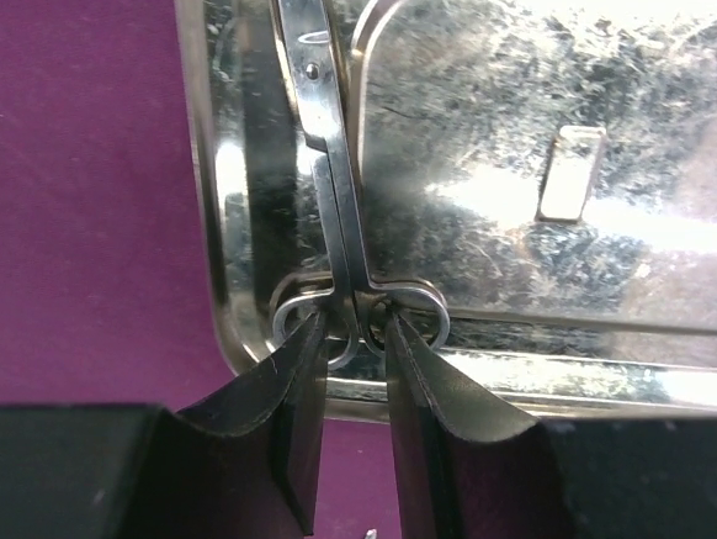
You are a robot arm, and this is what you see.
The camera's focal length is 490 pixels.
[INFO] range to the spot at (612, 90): 113 millimeters
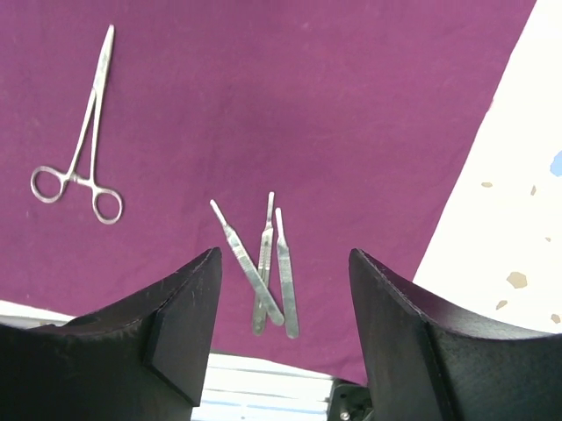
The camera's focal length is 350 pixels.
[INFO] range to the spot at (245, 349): 321 millimeters
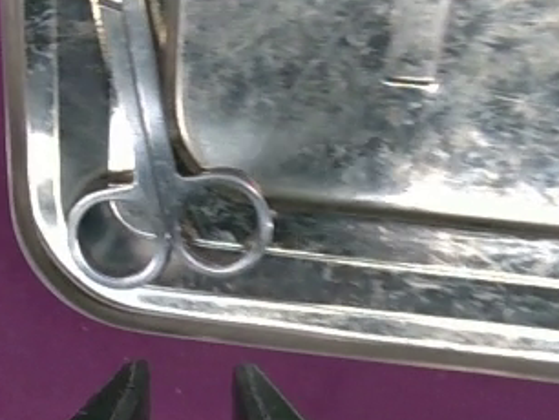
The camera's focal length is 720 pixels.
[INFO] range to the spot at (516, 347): 199 millimeters
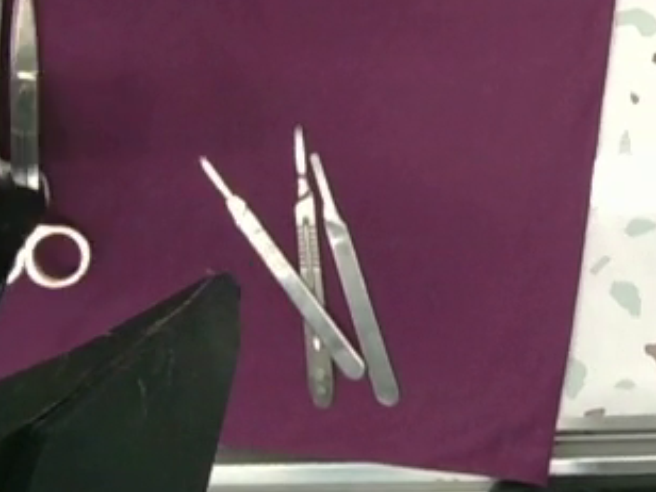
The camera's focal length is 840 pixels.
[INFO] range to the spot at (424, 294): 389 millimeters
